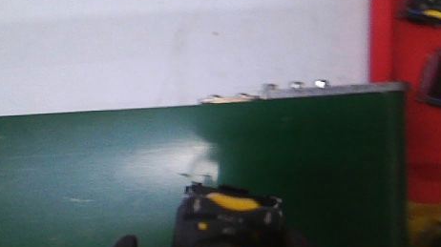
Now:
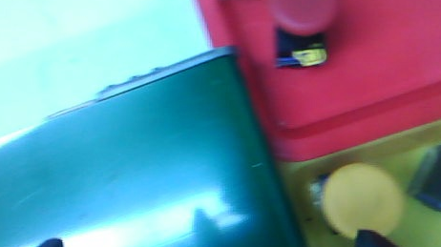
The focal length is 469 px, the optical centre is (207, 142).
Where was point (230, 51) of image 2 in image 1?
[403, 87]
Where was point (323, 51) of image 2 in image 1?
out of view
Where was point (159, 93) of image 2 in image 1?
[326, 107]
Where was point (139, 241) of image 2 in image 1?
hidden
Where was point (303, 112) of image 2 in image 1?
[428, 151]
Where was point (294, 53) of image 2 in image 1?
out of view
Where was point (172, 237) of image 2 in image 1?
out of view
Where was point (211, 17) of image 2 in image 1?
[380, 37]
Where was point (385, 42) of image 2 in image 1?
out of view
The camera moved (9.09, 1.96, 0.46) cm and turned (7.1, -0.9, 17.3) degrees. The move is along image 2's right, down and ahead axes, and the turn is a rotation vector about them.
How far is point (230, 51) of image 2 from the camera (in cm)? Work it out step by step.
Same point in image 1: (403, 87)
Lens distortion: small
Corrected for the turn = (403, 87) rotated by (-7.1, 0.9, -17.3) degrees = (392, 88)
Disparity in x = 392 - 230 = 162 px
Pixels from centre = 392 - 207 = 185 px
Depth = (focal length * move right - pixels from centre * move ahead) / disparity = (469 * 9.09 - 185 * 0.46) / 162 = (4263.21 - 85.1) / 162 = 4178.11 / 162 = 25.8 cm
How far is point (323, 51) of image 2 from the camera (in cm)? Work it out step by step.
Same point in image 1: out of view, so can't triangulate
Depth by eye: about 27.9 cm
